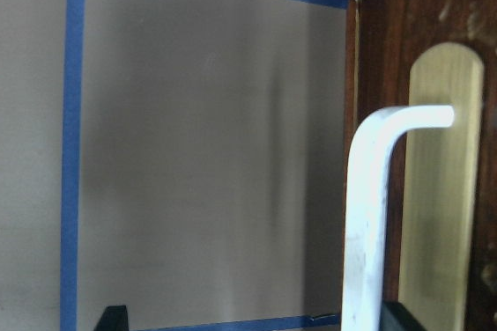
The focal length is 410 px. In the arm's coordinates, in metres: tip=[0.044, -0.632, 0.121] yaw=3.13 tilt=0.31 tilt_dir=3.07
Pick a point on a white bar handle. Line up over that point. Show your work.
White bar handle: at (366, 245)
Going straight down, the gripper lands at: (179, 228)
Error right in the picture ≈ 0.034 m
Error up in the picture ≈ 0.030 m, after correcting for the viewing angle (in raw pixels, the point is below the landing spot)
Picture right, in the arm's axes = (cos(yaw), sin(yaw)) = (cos(3.13), sin(3.13)) = (-1.000, 0.012)
Picture up, in the arm's axes = (-sin(yaw), cos(yaw)) = (-0.012, -1.000)
Move = error right × picture right + error up × picture up = 0.034 × (-1.000, 0.012) + 0.030 × (-0.012, -1.000) = (-0.034, -0.030) m
Target = tip + move = (0.044, -0.632) + (-0.034, -0.030) = (0.010, -0.662) m
Distance to move = √((-0.034)² + (-0.030)²) = 0.045 m
Lined up before the move (within 0.02 m)? 0.045 ≥ 0.02, so no
